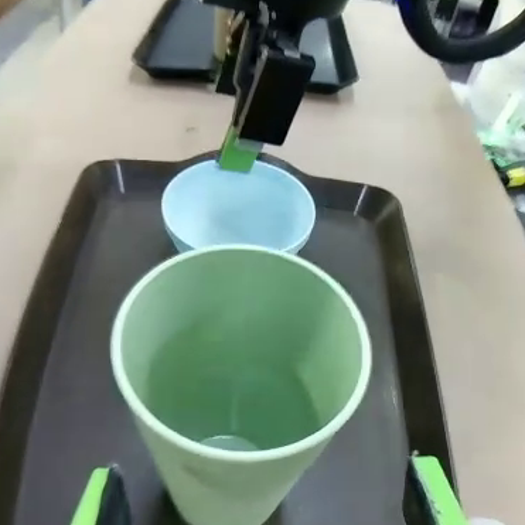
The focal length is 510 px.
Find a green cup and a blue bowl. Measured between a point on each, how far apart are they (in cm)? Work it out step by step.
Green cup: at (242, 354), depth ≈ 24.2 cm
Blue bowl: at (214, 205), depth ≈ 38.7 cm
Gap across the image ≈ 11.5 cm
Depth gap = 38.7 - 24.2 = 14.5 cm
Total distance = √(gap across the image² + depth gap²) = √(11.5² + 14.5²) = 18.5 cm
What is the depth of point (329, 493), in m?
0.309
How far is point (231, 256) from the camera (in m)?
0.195
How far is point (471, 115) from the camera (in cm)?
91.6
